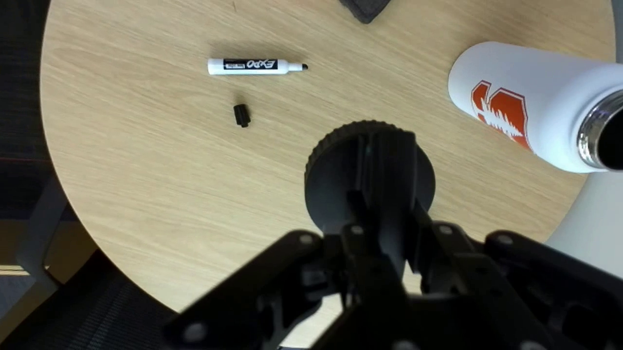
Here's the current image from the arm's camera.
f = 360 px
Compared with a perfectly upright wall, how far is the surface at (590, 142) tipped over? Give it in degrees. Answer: 1°.
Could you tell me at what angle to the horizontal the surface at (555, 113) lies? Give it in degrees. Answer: 71°.
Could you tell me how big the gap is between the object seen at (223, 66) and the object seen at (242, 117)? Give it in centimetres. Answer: 4 cm.
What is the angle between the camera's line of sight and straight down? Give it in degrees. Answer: 26°.
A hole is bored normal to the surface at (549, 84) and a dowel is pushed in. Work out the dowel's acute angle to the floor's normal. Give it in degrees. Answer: 89°.
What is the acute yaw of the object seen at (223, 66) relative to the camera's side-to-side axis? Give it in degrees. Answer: 0°.
